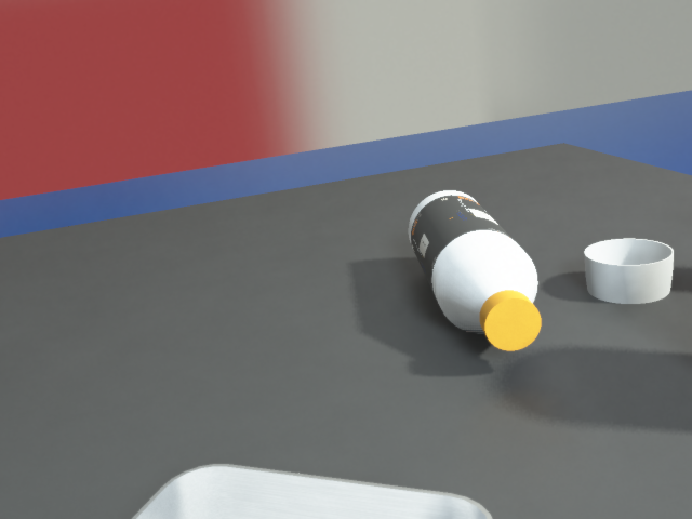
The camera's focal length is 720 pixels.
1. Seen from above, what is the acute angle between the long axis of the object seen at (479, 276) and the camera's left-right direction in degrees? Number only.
87
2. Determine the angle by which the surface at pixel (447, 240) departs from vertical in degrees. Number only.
54
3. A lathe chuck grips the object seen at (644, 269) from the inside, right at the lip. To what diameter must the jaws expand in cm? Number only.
5
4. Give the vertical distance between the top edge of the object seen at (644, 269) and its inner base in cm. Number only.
2
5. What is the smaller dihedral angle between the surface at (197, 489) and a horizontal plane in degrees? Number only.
90
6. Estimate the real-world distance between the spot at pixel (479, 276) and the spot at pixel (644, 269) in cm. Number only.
12
